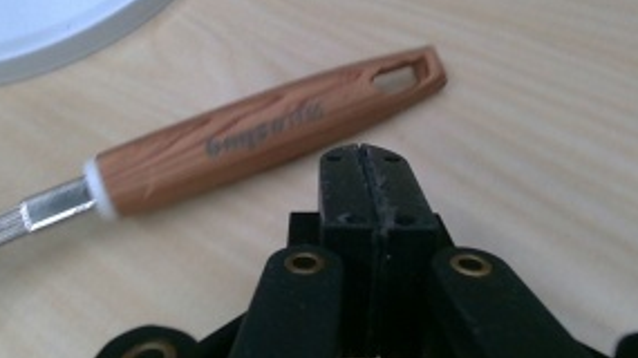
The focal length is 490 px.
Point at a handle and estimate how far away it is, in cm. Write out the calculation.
Pixel: (249, 135)
Endpoints: (92, 193), (441, 67)
Span in the image = sqrt((441 - 92)^2 + (193 - 67)^2) = 371 px
Physical span: about 12.0 cm
Depth = focal length * physical span / span in the image = 490 * 12.0 / 371 = 15.8 cm
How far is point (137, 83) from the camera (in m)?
0.188
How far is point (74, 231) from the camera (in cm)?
16.0
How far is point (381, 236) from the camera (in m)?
0.074
